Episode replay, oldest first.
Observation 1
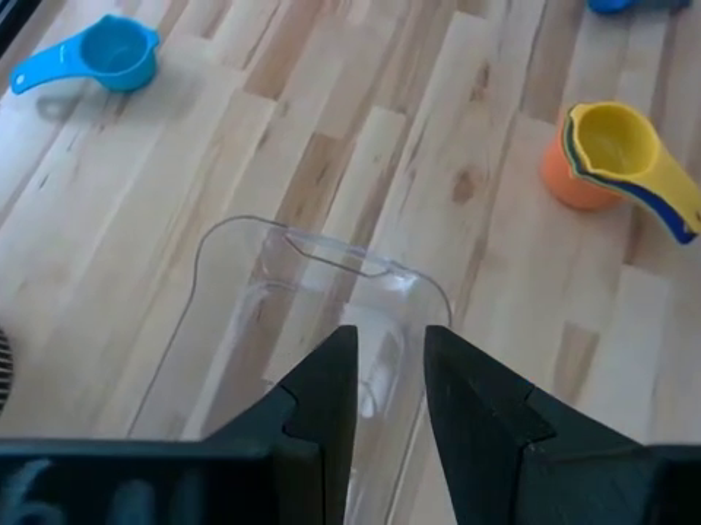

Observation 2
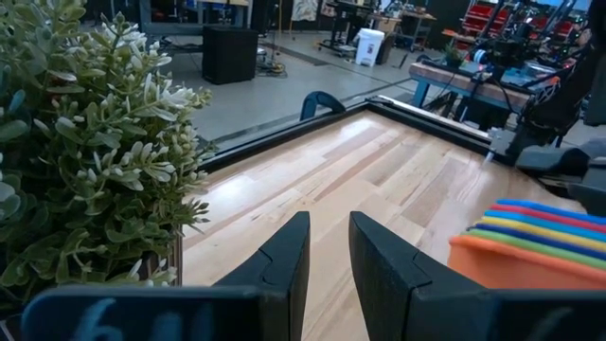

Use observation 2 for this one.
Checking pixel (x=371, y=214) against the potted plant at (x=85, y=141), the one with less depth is the potted plant at (x=85, y=141).
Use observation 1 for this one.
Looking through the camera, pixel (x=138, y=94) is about 46.1 centimetres away.
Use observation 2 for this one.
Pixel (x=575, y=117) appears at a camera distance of 56.2 centimetres.
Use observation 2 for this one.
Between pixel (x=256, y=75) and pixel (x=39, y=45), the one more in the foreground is pixel (x=39, y=45).
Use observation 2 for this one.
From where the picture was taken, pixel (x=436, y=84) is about 169.6 centimetres away.
